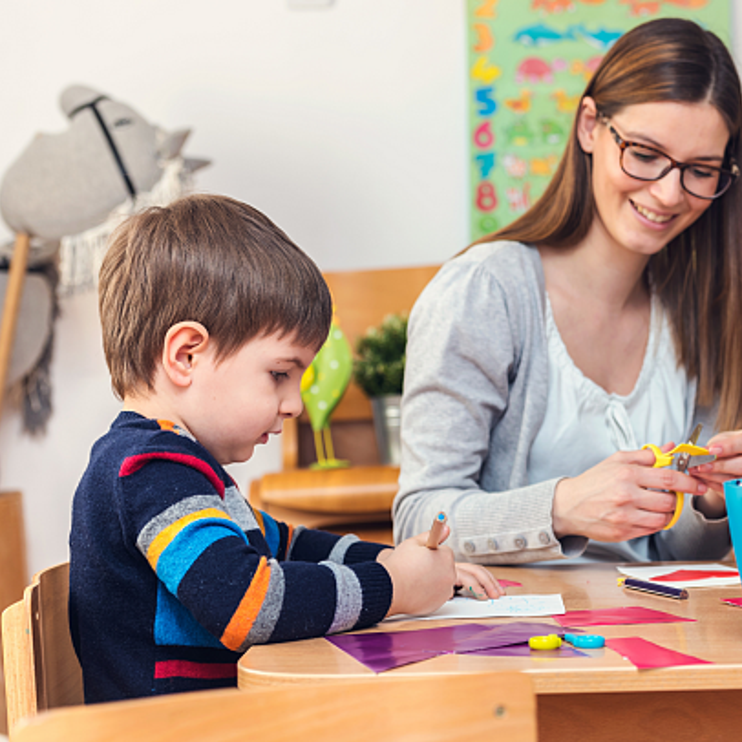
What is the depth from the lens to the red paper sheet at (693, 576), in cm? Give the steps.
Edges: (649, 578), (738, 575)
Real size across the line of sight ~ 8.8 cm
Size in pixels = sqrt((738 - 649)**2 + (578 - 575)**2) = 89 px
Focal length ~ 940 px
Distance from the camera = focal length * real size / size in pixels = 940 * 8.8 / 89 = 92.9 cm
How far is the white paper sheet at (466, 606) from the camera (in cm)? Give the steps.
Edges: (387, 618), (565, 611)
Real size across the line of sight ~ 15.0 cm
Size in pixels = sqrt((565 - 387)**2 + (618 - 611)**2) = 178 px
Distance from the camera = focal length * real size / size in pixels = 940 * 15.0 / 178 = 79.2 cm
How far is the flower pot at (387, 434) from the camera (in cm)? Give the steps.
Edges: (386, 394), (385, 464)
Real size across the line of sight ~ 15.7 cm
Size in pixels = sqrt((386 - 385)**2 + (464 - 394)**2) = 70 px
Distance from the camera = focal length * real size / size in pixels = 940 * 15.7 / 70 = 210.8 cm
